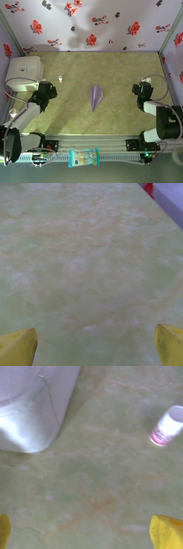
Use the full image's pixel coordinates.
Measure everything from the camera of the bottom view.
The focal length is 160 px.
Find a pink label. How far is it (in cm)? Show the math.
Position in the image: (162, 436)
Edges: (151, 433), (170, 442)
Size in pixels = √((170 − 151)² + (442 − 433)²) = 21 px
Actual size ≈ 2.6 cm
Distance from the camera = focal length × actual size / size in pixels = 160 × 2.6 / 21 = 19.8 cm
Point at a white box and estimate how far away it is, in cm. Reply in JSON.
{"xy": [1, 406], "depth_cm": 14.3}
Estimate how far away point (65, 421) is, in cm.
24.3
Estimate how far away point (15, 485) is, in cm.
20.8
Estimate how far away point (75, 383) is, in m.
0.271
